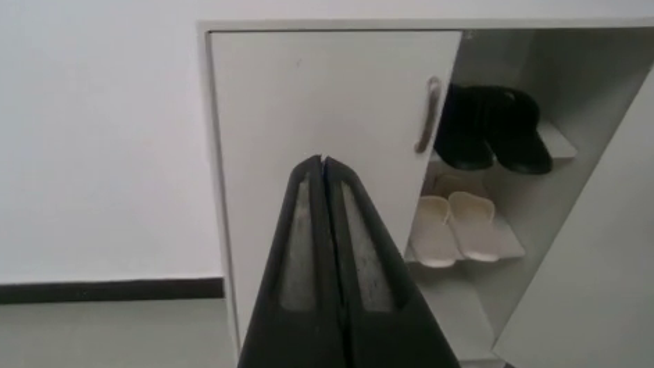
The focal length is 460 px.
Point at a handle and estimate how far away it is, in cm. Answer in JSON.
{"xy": [421, 149], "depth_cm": 54.9}
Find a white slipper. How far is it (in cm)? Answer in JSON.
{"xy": [471, 220], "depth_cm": 86.0}
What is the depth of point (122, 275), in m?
1.083
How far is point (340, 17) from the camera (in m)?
0.448
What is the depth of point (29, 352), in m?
1.042
